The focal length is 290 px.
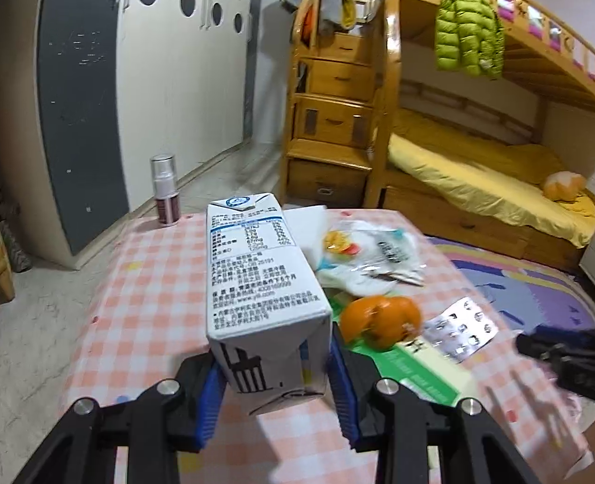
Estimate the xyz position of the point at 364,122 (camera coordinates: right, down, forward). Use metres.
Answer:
(0.381, -0.672, 1.488)

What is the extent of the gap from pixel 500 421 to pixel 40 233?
1.340 meters

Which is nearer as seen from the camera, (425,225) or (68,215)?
(68,215)

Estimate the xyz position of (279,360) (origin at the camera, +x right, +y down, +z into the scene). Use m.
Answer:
(-0.006, 0.040, 0.090)

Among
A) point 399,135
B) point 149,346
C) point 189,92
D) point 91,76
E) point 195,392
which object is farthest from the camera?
point 399,135

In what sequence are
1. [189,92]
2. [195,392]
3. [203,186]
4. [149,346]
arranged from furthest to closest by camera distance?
1. [203,186]
2. [189,92]
3. [149,346]
4. [195,392]

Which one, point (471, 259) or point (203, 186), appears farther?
point (203, 186)

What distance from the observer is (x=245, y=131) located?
2.429m

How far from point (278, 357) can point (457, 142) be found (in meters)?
2.450

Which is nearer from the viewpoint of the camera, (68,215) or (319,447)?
(319,447)

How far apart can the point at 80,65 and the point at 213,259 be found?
1057 millimetres

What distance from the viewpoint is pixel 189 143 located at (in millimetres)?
1553

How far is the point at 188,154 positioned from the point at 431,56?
2.255m

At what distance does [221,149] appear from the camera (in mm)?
2040

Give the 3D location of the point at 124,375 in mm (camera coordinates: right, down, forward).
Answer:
(-130, 99, 170)

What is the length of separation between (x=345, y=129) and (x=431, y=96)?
4.437 feet

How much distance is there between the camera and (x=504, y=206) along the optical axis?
117.5 cm

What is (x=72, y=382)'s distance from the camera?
155mm

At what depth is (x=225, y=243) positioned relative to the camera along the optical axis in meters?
0.119

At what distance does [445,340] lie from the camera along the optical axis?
237 millimetres

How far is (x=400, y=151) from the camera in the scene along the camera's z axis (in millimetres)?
1207

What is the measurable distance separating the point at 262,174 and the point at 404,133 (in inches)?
43.66

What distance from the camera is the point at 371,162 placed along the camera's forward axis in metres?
1.313
